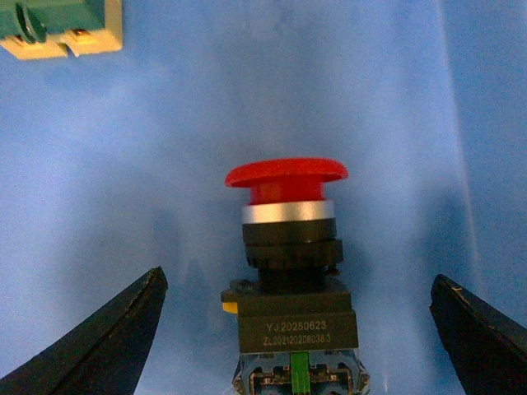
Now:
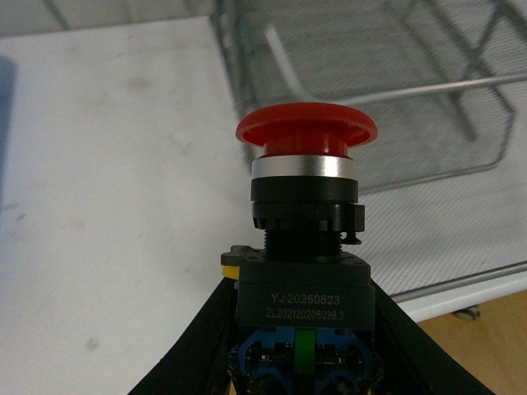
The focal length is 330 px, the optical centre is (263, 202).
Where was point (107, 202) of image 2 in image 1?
hidden
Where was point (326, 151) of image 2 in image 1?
moved
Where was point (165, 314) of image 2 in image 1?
out of view
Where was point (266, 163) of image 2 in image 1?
moved
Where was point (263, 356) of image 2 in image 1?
moved
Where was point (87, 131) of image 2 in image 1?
out of view
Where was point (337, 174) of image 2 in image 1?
moved
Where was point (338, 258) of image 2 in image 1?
on the gripper
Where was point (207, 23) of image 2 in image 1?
out of view
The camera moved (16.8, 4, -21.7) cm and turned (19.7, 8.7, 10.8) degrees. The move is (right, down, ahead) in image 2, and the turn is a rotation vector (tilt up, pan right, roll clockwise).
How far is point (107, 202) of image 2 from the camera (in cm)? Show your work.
Same point in image 1: hidden, so can't triangulate
Estimated depth ~ 33.7 cm
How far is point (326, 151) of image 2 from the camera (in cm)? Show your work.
Same point in image 1: it moved, so can't triangulate
Estimated depth ~ 7.8 cm
